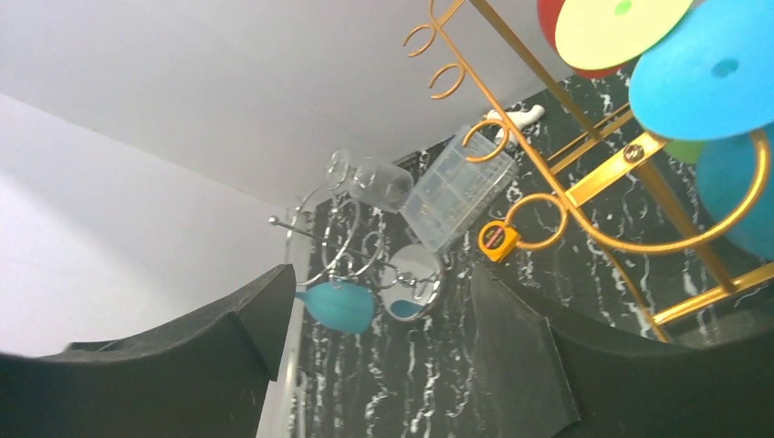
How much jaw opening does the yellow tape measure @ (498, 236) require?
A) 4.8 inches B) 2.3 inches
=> B) 2.3 inches
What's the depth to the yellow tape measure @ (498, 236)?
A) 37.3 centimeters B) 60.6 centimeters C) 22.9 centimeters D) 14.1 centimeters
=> B) 60.6 centimeters
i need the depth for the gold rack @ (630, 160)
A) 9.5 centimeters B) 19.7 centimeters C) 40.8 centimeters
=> B) 19.7 centimeters
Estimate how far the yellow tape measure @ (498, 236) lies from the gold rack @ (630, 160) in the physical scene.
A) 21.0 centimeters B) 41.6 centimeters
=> B) 41.6 centimeters
